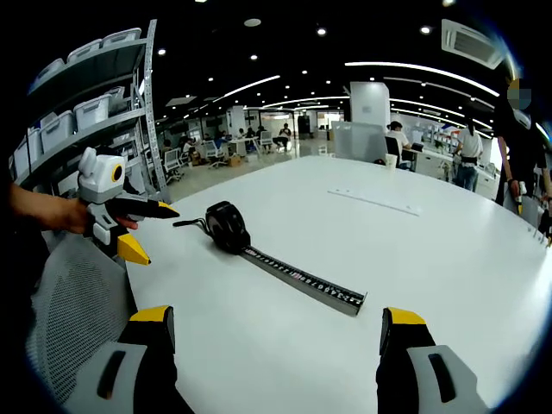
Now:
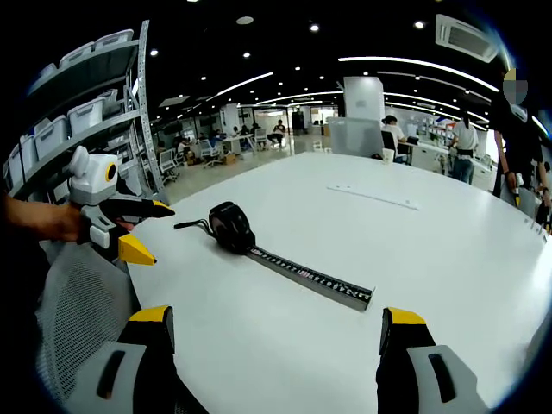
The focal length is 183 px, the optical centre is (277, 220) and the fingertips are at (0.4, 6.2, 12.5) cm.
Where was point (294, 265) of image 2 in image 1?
[287, 266]
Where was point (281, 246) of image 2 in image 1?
[278, 247]
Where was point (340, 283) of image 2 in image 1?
[332, 286]
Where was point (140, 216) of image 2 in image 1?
[144, 216]
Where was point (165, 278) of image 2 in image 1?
[161, 276]
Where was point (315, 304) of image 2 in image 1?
[308, 307]
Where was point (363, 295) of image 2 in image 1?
[354, 299]
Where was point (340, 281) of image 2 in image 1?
[332, 284]
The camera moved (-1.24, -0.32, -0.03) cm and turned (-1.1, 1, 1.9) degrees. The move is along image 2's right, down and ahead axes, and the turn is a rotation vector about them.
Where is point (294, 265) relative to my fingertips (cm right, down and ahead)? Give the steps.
Same point in image 1: (287, 266)
Lens distortion: small
Without the rotation = (287, 266) rotated by (1.1, -1, -1.9) degrees = (285, 262)
Shift in x = 285 − 294 = -9 px, too small to triangulate
Depth by eye ≈ 27.4 cm
Right of the camera ≈ 2.6 cm
Down from the camera ≈ 6.9 cm
Offset = (right, down, depth) − fingertips = (2.6, 6.9, 27.4) − (0.4, 6.2, 12.5) = (2.2, 0.7, 14.9) cm
Between the fingers? no
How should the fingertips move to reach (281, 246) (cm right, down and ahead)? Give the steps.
Same point in image 1: (278, 247)
Lens distortion: small
Without the rotation = (278, 247) rotated by (1.1, -1, -1.9) degrees = (276, 243)
Shift in x = 276 − 281 = -5 px, too small to triangulate
Depth by eye ≈ 33.1 cm
Right of the camera = (x − centre x) × depth ÷ focal length = (281 − 277) × 33.1 ÷ 183 = 0.7 cm
Down from the camera = (y − centre y) × depth ÷ focal length = (246 − 220) × 33.1 ÷ 183 = 4.7 cm
Offset = (right, down, depth) − fingertips = (0.7, 4.7, 33.1) − (0.4, 6.2, 12.5) = (0.3, -1.5, 20.6) cm
Between the fingers? no
